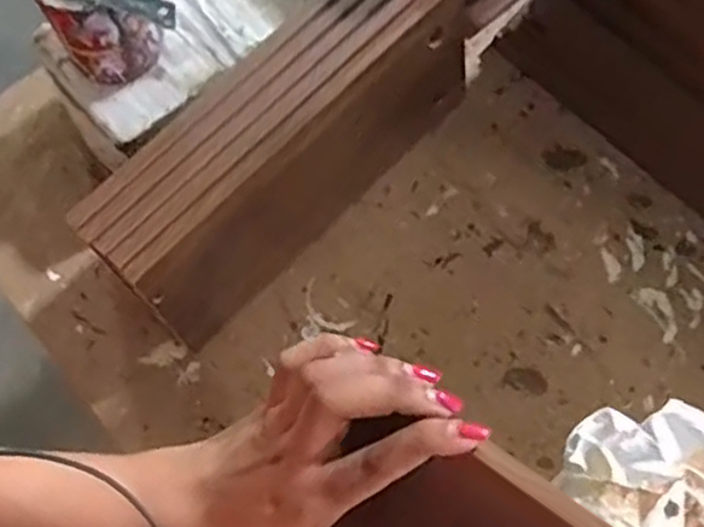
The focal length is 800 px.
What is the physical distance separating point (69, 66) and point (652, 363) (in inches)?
18.32

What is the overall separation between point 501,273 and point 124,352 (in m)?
0.29

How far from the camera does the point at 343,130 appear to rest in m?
0.56

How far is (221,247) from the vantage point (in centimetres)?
52.7

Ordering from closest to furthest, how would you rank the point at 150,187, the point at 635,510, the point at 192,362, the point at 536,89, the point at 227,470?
the point at 635,510, the point at 227,470, the point at 150,187, the point at 192,362, the point at 536,89

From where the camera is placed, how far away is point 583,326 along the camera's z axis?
606 mm

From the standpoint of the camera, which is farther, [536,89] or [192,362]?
[536,89]

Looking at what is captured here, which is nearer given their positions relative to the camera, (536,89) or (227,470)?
(227,470)

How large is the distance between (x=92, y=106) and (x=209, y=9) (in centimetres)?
10.3

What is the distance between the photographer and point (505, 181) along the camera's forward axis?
2.156 feet

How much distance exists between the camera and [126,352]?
23.30 inches

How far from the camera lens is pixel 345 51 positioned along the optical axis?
0.55m

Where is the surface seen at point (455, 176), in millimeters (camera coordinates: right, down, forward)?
(82, -67, 654)

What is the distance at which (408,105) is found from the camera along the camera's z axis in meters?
0.62

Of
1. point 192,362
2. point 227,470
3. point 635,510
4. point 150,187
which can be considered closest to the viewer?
point 635,510

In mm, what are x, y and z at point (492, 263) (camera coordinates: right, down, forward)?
(107, 2, 622)

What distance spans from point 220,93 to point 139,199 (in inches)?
3.46

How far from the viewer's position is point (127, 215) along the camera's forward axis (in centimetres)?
50.4

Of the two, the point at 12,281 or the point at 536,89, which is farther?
the point at 536,89

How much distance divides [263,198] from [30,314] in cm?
21.5

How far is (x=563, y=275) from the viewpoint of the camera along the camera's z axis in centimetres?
61.9

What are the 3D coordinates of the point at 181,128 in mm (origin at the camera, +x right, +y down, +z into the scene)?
(-108, -84, 526)

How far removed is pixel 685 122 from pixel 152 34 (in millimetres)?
383
